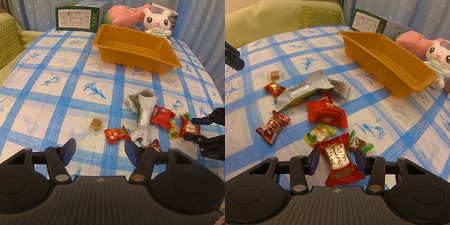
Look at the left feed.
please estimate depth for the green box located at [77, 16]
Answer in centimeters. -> Around 45.2 cm
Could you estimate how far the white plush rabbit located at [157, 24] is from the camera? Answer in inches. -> Around 16.3 in
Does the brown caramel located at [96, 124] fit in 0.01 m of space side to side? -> No
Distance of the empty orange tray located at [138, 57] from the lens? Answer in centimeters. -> Around 33.2 cm
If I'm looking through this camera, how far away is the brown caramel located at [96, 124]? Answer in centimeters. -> Around 25.5 cm
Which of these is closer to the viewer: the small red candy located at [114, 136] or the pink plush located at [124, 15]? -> The small red candy
